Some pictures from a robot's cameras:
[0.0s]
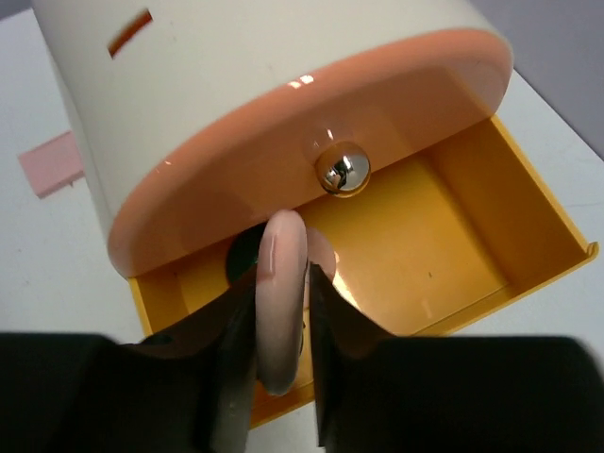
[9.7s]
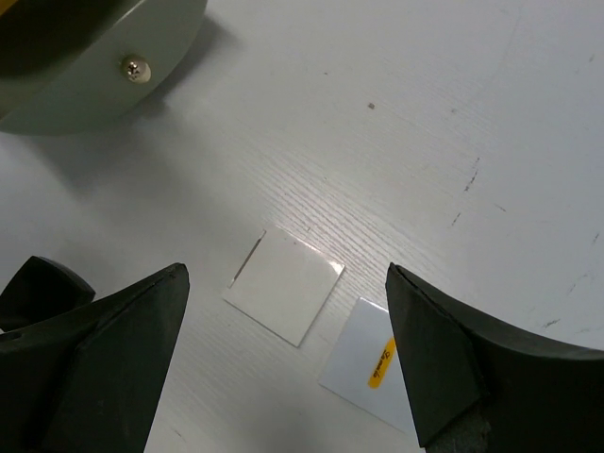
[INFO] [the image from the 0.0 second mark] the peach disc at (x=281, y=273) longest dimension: 5.7 centimeters.
